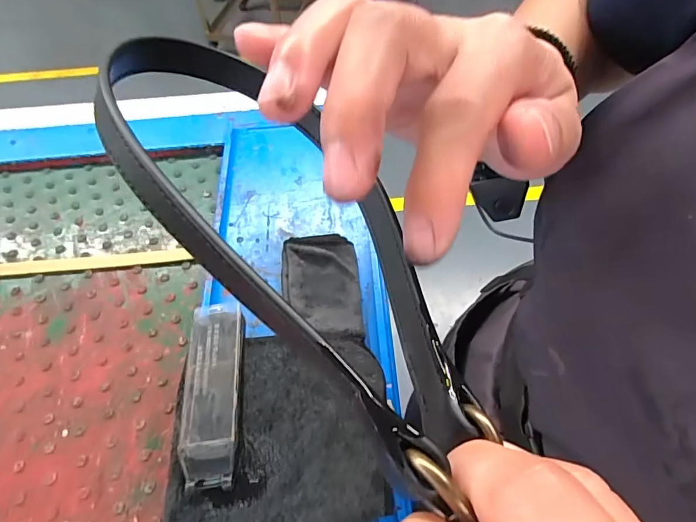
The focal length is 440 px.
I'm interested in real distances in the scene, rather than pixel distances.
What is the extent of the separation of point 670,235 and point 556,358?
85 millimetres

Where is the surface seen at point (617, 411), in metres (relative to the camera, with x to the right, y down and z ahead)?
(0.116, 0.064, 0.187)

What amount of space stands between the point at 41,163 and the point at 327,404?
0.615 meters

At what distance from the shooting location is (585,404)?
206 millimetres

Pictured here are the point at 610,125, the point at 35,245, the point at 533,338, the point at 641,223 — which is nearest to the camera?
the point at 641,223

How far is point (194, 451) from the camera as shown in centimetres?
34.4

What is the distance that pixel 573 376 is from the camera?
8.48 inches

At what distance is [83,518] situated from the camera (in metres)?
0.418

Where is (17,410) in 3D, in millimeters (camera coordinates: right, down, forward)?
(-348, 158, 481)

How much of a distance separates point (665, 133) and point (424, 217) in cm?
14.4

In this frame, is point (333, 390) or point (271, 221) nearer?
point (333, 390)

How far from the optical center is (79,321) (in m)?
0.538

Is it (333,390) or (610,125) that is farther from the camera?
(333,390)

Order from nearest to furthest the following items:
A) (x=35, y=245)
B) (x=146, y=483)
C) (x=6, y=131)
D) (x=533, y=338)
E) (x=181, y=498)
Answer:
1. (x=533, y=338)
2. (x=181, y=498)
3. (x=146, y=483)
4. (x=35, y=245)
5. (x=6, y=131)

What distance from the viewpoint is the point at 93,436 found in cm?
45.9

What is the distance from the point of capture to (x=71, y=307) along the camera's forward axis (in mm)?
549

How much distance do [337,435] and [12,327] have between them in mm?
438

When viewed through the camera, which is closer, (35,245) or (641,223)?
(641,223)

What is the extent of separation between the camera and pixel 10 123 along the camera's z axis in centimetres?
73.8

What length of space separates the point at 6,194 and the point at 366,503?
2.213 feet

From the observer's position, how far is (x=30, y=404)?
0.485 m

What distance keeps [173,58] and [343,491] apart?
0.302 meters

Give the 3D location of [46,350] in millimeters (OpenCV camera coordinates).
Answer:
(-343, 102, 518)
